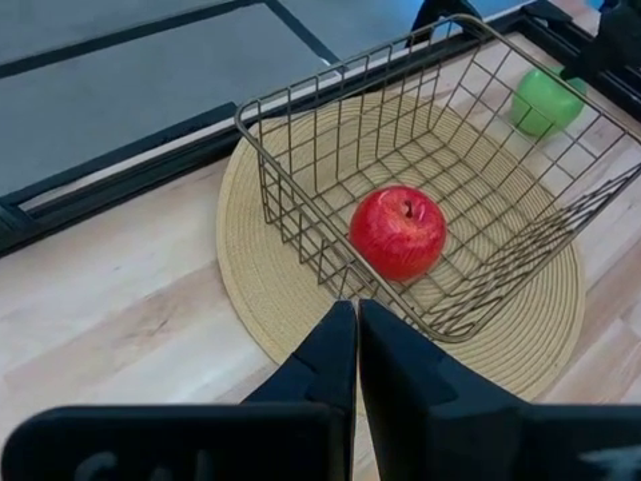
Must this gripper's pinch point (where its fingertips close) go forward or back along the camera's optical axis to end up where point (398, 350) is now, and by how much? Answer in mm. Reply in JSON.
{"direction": "back", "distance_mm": 33}

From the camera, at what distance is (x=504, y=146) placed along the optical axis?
525mm

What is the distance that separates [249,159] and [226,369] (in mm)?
208

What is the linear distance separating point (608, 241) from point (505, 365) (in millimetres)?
213

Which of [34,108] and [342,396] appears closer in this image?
[342,396]

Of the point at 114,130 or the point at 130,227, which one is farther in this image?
the point at 114,130

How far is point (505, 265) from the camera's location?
417 mm

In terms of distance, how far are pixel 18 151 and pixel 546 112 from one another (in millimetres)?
1608

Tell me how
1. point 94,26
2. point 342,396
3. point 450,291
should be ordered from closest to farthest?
point 342,396, point 450,291, point 94,26

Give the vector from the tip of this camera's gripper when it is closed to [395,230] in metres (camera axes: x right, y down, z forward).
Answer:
(0.050, -0.028, 0.230)

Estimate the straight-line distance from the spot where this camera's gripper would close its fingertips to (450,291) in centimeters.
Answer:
31.5

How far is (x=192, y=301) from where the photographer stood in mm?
359

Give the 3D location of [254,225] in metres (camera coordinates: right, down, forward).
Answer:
(-0.062, -0.014, 0.407)

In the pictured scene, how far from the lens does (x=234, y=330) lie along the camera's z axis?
35.2 cm

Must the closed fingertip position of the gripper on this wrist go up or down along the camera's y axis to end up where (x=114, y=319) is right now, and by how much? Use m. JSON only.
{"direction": "down", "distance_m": 0.043}

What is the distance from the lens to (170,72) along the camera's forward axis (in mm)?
1757

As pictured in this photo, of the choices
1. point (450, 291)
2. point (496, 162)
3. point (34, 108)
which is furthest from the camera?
point (34, 108)

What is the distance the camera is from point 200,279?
371mm

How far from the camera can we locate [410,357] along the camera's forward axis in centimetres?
7.3

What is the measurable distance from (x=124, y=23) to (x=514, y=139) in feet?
6.30

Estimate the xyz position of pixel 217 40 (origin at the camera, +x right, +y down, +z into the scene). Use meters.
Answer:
(-0.460, -0.885, 1.913)

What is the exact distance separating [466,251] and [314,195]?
161 mm

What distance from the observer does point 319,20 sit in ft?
7.01

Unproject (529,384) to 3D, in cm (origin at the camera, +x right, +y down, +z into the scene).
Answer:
(17.8, 12.2, 36.7)

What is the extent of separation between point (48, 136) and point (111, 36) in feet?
1.97

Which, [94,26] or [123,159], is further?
[94,26]

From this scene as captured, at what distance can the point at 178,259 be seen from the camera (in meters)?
0.38
